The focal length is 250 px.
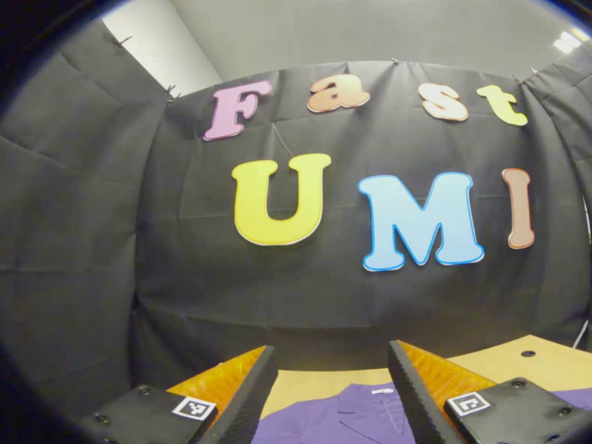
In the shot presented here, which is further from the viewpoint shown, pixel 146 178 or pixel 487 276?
pixel 146 178

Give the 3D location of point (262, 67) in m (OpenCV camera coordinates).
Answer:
(-0.239, -1.051, 1.153)

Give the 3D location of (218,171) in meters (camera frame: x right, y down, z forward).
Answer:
(-0.285, -0.210, 0.834)

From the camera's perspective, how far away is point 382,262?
2.141 feet

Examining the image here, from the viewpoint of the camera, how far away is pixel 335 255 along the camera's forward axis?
2.293 ft

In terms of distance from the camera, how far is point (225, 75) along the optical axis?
119.6 cm

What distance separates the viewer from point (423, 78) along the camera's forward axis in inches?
29.53

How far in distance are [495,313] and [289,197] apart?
0.82m

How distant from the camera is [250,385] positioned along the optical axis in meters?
0.09

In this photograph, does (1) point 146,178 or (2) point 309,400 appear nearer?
(2) point 309,400

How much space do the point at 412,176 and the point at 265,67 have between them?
1.15 metres

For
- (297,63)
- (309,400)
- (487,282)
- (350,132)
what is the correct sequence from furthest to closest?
(297,63) > (350,132) > (487,282) > (309,400)

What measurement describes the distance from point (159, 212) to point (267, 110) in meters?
0.61

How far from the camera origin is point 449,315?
58.7cm

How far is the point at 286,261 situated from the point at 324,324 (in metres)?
0.25

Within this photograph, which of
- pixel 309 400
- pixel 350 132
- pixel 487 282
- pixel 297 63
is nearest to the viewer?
pixel 309 400

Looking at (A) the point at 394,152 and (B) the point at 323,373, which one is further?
(A) the point at 394,152

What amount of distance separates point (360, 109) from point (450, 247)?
2.056ft

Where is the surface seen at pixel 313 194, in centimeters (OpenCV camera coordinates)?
(5.4, -9.8, 74.1)

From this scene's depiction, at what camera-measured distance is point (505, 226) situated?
1.840 feet

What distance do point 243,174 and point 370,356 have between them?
2.647 feet

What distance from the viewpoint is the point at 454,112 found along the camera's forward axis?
68.1 cm

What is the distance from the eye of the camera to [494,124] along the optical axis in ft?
2.08
